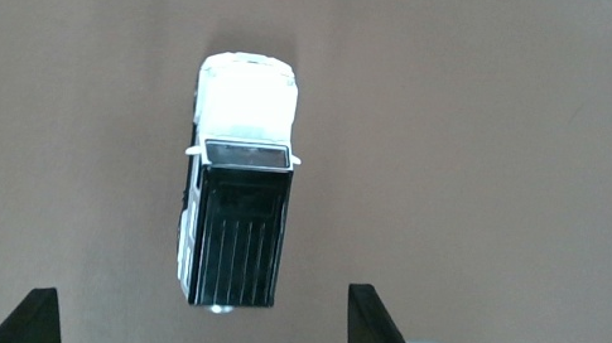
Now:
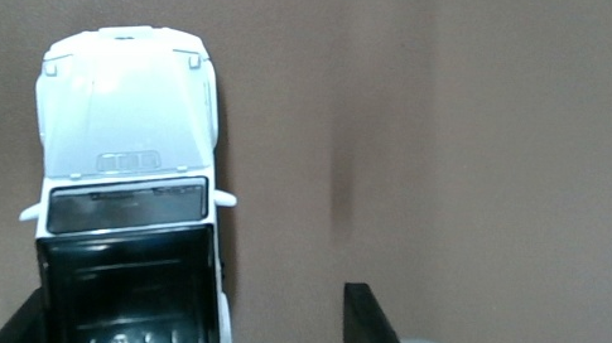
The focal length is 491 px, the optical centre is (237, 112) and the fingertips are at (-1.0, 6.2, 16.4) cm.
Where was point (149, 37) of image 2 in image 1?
[266, 63]
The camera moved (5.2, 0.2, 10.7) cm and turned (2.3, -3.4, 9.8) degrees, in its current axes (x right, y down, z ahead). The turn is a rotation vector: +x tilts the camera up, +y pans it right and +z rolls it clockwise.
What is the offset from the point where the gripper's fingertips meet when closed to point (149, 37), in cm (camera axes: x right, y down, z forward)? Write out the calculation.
Same point in image 1: (266, 63)
Lens distortion: small
Without the rotation = (266, 63) rotated by (-2.3, 3.4, -9.8) degrees = (288, 76)
Parallax in x = 288 - 149 = 139 px
Pixels from centre = 288 - 237 = 51 px
Depth = (focal length * move right - pixels from centre * move ahead) / parallax = (491 * 5.2 - 51 * 10.7) / 139 = (2553.2 - 545.7) / 139 = 2007.5 / 139 = 14.4 cm
Right of the camera = (x - centre x) * depth / focal length = (149 - 237) * 14.4 / 491 = -2.6 cm
Down from the camera = (y - centre y) * depth / focal length = (37 - 112) * 14.4 / 491 = -2.2 cm
Offset = (right, down, depth) - fingertips = (-2.6, -2.2, 14.4) - (-1.0, 6.2, 16.4) = (-1.6, -8.4, -2.0) cm
If I closed now, would that point be between the fingertips? no
